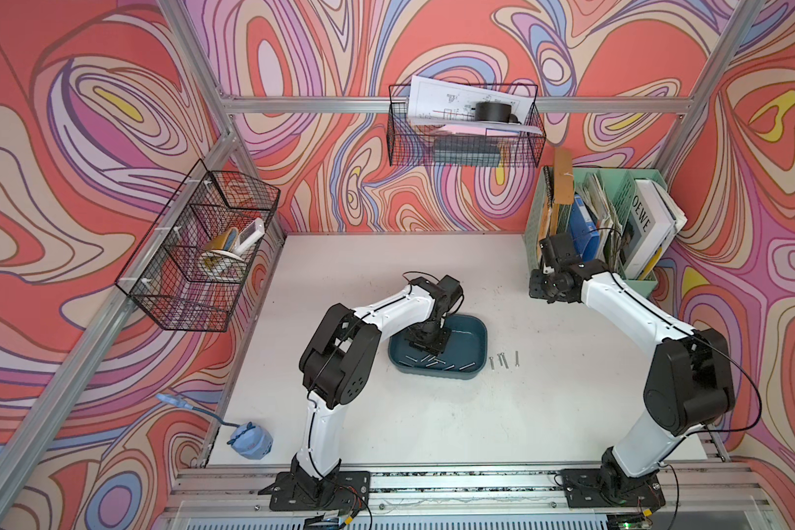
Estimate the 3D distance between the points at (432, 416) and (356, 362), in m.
0.409
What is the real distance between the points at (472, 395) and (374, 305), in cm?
43.5
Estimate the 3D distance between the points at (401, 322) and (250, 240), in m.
0.389
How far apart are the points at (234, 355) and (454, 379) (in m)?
0.614
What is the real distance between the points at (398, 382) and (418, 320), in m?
0.300
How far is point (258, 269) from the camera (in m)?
1.132
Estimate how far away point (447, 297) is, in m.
0.731
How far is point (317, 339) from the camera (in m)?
0.546
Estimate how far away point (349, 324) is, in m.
0.565
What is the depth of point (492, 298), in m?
1.061
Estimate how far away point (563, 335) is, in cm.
99.2
